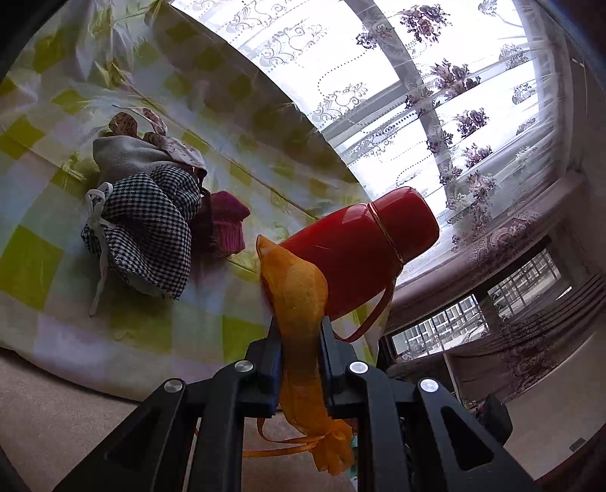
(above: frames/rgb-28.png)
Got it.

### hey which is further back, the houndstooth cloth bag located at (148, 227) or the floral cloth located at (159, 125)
the floral cloth

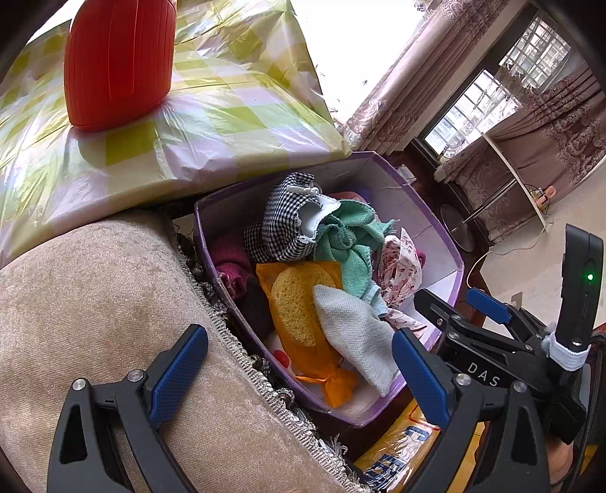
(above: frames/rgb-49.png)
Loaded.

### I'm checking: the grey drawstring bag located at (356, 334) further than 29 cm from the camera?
nope

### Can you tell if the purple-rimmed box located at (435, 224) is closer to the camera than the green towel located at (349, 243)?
nope

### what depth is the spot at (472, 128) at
~123.1 cm

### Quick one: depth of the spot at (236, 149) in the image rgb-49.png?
~19.4 cm

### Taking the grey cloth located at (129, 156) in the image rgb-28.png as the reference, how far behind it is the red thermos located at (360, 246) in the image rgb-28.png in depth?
~9.2 cm

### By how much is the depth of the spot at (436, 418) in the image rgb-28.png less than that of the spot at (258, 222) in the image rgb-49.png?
20.6 cm

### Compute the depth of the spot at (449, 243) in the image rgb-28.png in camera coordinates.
~123.4 cm

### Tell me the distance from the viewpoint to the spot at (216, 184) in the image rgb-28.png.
~34.0 cm

